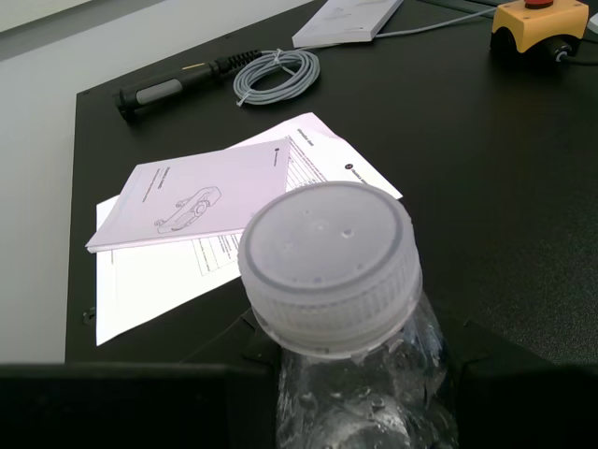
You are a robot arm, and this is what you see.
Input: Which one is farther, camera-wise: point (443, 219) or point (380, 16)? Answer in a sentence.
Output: Between point (380, 16) and point (443, 219), the one that lies farther from the camera is point (380, 16).
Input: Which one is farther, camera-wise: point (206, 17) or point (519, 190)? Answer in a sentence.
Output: Between point (519, 190) and point (206, 17), the one that lies farther from the camera is point (206, 17).
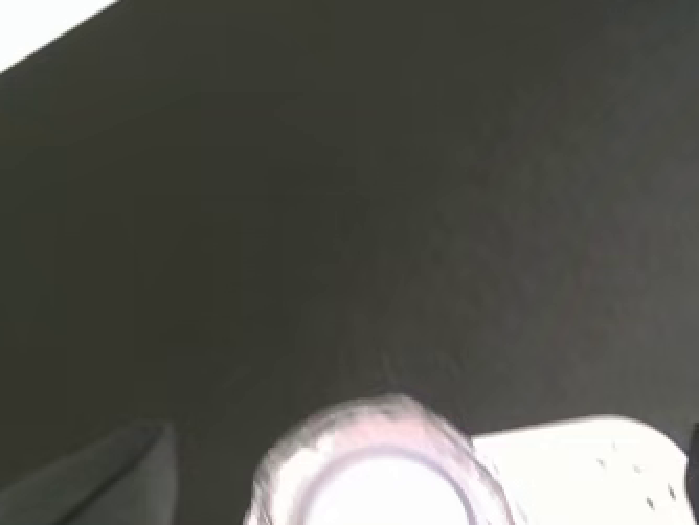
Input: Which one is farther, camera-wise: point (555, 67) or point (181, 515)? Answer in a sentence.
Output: Between point (181, 515) and point (555, 67), the one that lies farther from the camera is point (555, 67).
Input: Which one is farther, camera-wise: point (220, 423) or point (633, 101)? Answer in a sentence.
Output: Between point (633, 101) and point (220, 423), the one that lies farther from the camera is point (633, 101).
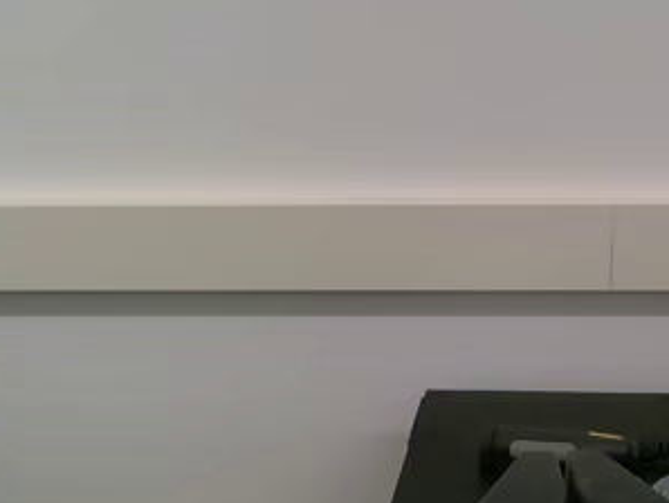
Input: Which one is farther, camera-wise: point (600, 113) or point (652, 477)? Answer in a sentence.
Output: Between point (652, 477) and point (600, 113), the one that lies farther from the camera is point (600, 113).
